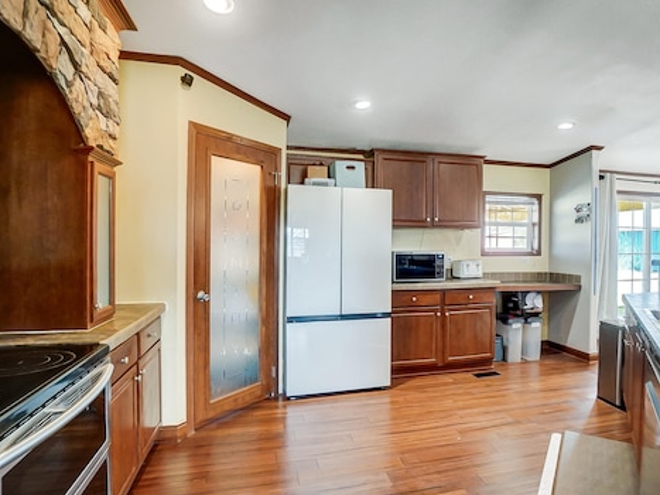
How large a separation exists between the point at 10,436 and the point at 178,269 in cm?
167

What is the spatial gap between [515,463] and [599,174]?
13.3 feet

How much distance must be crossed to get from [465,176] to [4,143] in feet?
12.6

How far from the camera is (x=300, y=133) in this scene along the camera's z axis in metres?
3.92

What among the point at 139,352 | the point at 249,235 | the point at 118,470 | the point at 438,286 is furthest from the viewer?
the point at 438,286

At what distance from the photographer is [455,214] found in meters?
4.23

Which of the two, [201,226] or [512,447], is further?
[201,226]

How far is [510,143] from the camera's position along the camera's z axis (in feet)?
13.0

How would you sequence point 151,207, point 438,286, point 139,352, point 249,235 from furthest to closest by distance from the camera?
point 438,286
point 249,235
point 151,207
point 139,352

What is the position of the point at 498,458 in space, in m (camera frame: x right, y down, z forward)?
(1.03, 1.29, 2.17)

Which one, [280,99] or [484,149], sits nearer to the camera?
[280,99]

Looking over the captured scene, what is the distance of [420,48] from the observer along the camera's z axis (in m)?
2.25

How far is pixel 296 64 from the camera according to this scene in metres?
2.56

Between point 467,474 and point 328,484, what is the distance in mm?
780

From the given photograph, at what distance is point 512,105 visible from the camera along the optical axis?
2.96m

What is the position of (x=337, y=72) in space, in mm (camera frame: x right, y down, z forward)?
(68, -1161, 2628)

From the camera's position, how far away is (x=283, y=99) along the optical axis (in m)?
3.11

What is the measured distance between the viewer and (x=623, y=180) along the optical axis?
15.3ft

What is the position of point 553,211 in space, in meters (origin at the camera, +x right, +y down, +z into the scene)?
(2.92, -0.47, 4.67)

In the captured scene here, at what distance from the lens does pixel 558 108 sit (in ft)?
9.72

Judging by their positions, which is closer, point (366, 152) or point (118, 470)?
point (118, 470)

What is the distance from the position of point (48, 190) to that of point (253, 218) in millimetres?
1422

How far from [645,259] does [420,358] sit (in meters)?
3.68
